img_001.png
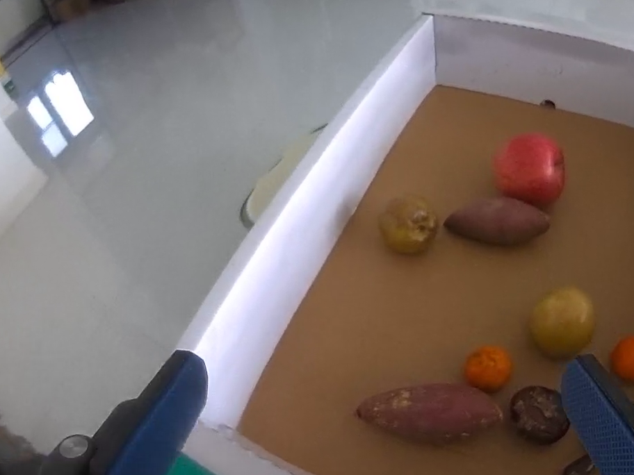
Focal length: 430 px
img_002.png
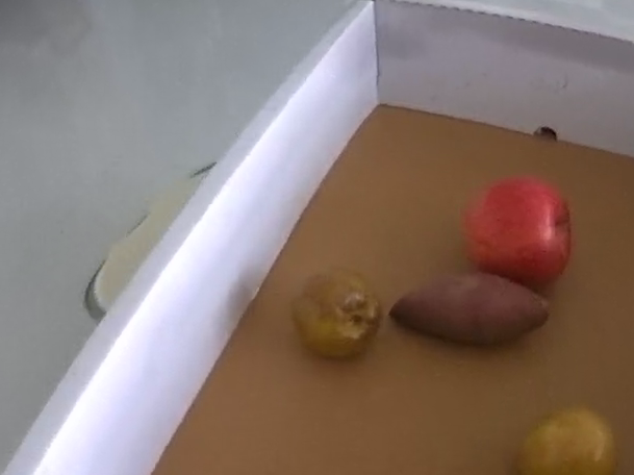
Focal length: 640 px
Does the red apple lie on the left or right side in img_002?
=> Right.
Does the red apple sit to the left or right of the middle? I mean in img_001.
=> Right.
